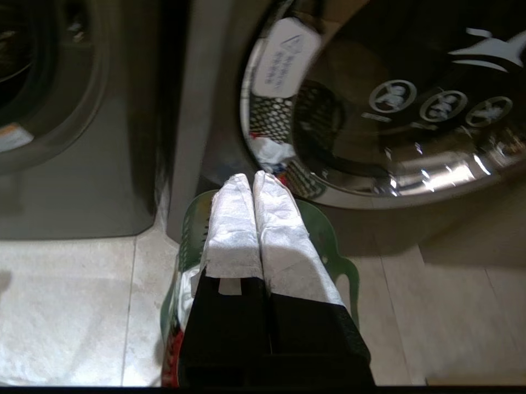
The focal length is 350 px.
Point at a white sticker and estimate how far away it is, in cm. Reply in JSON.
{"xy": [284, 57], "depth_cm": 39.3}
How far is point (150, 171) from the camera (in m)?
0.680
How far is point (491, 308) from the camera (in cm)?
98.2
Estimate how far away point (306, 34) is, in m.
0.369
